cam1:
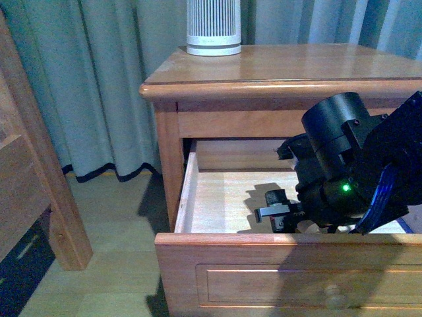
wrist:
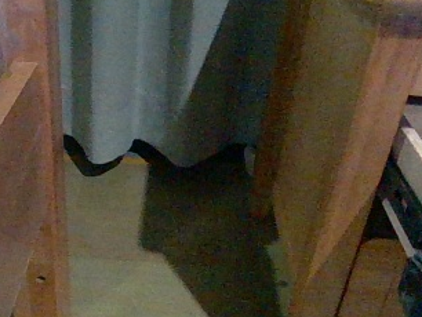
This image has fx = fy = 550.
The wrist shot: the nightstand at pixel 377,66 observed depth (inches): 16.8
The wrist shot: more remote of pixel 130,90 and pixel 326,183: pixel 130,90
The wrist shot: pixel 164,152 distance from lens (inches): 39.6
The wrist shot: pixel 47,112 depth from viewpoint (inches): 19.1
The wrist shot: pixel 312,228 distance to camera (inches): 21.0
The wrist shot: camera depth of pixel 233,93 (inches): 37.1
